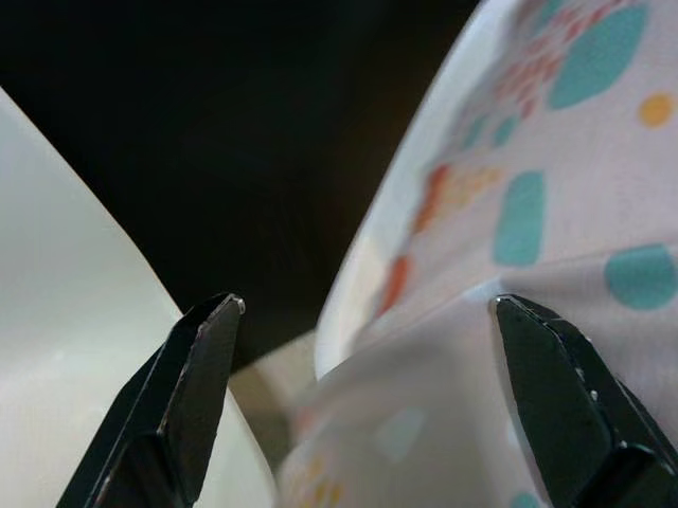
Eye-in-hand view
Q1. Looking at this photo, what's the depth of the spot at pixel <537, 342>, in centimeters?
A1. About 9.4 centimeters

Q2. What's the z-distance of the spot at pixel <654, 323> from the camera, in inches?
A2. About 4.1 inches

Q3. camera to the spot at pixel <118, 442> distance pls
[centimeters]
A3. About 6.7 centimeters

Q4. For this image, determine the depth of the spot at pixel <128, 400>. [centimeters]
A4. About 7.5 centimeters

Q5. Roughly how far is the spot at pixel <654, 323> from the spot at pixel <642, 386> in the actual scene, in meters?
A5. About 0.016 meters

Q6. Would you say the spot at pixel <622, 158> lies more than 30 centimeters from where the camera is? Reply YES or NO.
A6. NO

